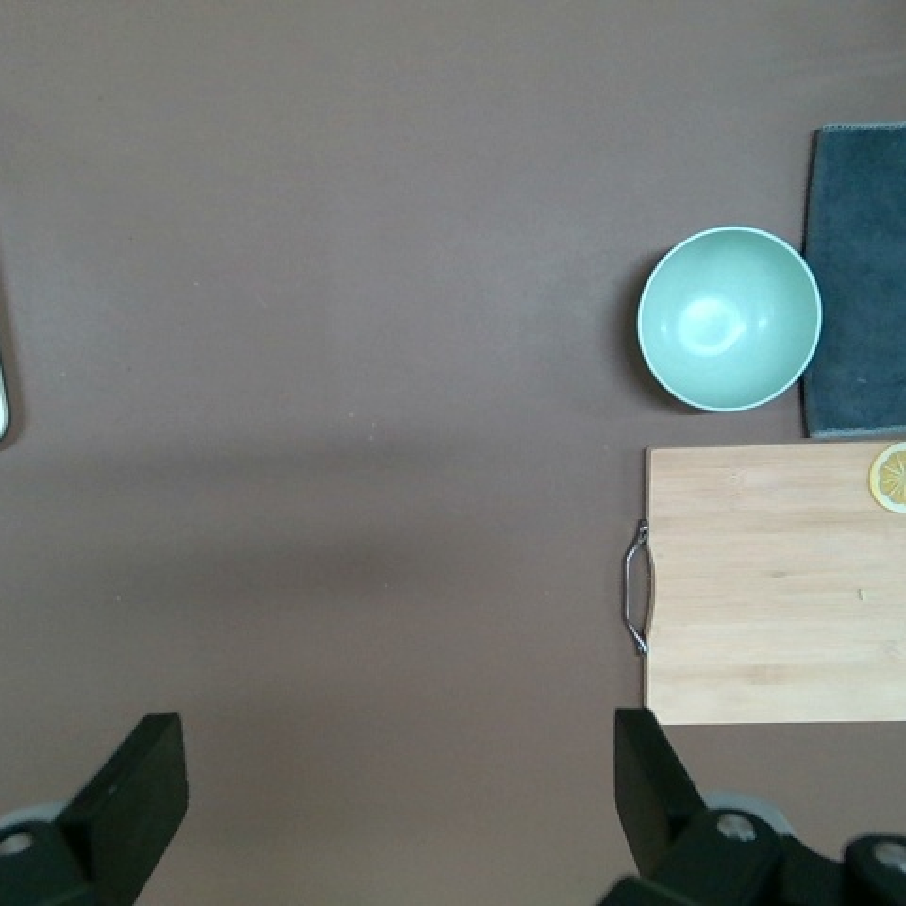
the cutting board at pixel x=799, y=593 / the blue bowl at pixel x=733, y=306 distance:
241 mm
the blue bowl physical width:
130 mm
